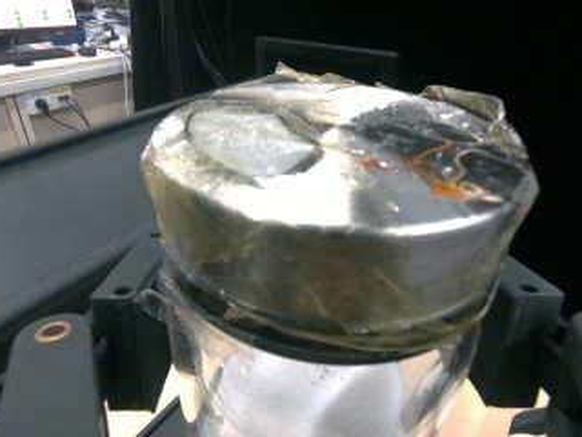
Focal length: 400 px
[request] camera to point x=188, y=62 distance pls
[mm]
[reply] 1248 mm.
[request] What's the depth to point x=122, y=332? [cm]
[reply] 7.4 cm.
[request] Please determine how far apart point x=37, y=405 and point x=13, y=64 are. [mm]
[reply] 1757 mm.
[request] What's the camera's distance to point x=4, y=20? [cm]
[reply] 150.1 cm.
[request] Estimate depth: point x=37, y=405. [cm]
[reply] 5.3 cm.
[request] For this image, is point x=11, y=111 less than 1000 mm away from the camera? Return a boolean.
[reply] False
